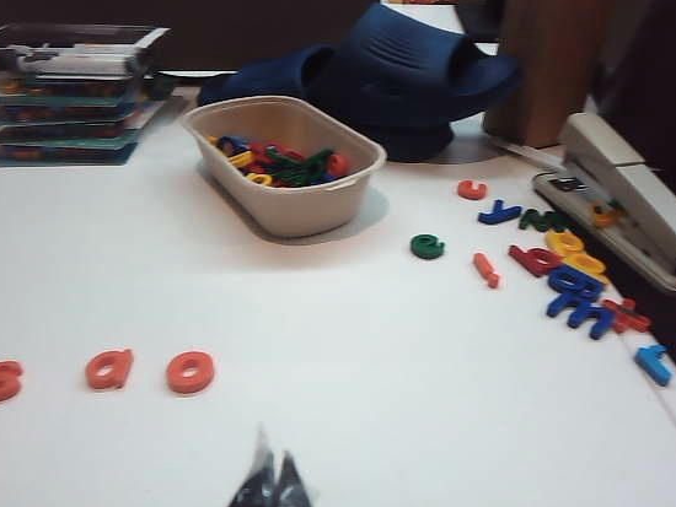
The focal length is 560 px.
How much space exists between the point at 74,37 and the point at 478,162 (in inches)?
17.07

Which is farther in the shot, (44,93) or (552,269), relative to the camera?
(44,93)

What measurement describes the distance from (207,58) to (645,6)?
1.512 feet

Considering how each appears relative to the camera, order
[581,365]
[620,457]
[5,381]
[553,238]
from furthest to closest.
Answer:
[553,238], [581,365], [5,381], [620,457]

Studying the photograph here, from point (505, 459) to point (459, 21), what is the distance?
2.966 ft

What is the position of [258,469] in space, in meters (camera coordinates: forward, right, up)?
(0.247, -0.035, -0.095)

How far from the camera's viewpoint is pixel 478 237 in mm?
410

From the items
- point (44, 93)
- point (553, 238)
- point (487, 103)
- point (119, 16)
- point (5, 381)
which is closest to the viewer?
point (5, 381)

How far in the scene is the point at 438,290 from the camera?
357 mm

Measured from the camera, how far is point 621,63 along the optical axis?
20.99 inches

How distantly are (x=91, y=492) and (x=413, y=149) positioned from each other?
0.38 meters

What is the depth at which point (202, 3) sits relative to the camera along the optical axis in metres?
0.63

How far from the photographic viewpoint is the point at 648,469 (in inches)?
9.87

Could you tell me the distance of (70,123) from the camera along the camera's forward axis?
51.5cm

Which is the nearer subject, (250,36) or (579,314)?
(579,314)

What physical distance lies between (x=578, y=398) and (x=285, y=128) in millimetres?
343

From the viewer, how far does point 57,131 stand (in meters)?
0.52

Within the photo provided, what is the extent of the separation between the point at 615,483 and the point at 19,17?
2.348ft

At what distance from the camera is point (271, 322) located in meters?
0.33

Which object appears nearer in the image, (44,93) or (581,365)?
(581,365)

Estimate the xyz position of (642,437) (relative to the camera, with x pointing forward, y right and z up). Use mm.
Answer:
(265, 142, -86)

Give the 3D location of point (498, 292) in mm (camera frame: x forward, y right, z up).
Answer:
(355, 101, -25)

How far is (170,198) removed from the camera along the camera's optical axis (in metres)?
0.46
